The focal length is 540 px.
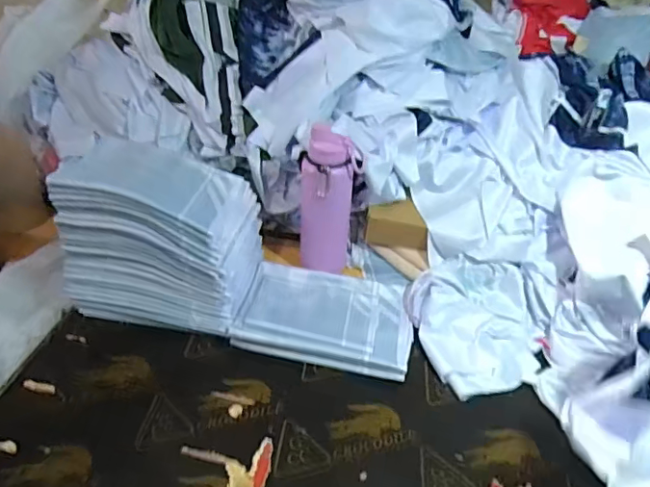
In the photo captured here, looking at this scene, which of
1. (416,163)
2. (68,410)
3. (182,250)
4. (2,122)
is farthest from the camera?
(2,122)

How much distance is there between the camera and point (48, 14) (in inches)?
42.75

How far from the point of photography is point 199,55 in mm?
1084

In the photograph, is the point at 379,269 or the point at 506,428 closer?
the point at 506,428

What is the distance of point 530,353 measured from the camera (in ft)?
2.99

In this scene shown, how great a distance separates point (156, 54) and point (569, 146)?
32.45 inches

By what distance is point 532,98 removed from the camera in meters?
1.02

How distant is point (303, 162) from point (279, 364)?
13.46 inches

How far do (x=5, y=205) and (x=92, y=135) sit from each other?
0.928ft

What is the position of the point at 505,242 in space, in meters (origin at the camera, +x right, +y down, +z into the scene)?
(0.322, -0.003, 0.963)

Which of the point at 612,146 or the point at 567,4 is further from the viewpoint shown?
the point at 567,4

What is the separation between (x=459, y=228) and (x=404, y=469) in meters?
0.43

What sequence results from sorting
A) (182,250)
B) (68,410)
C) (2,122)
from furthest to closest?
(2,122) > (182,250) > (68,410)

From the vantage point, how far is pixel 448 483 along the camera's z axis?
0.72 metres

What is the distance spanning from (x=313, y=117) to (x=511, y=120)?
0.38 meters

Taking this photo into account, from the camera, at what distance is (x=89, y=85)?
1.12m

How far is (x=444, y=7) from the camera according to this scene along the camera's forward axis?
1010mm

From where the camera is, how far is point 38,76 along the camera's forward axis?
1.13 m

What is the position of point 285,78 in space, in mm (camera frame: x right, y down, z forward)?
(-76, -320, 1039)

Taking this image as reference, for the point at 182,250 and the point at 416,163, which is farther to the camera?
the point at 416,163

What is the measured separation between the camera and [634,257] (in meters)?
0.82

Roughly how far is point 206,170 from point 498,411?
0.63 meters

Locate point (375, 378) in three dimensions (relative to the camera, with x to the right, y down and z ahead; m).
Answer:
(0.079, 0.214, 0.851)
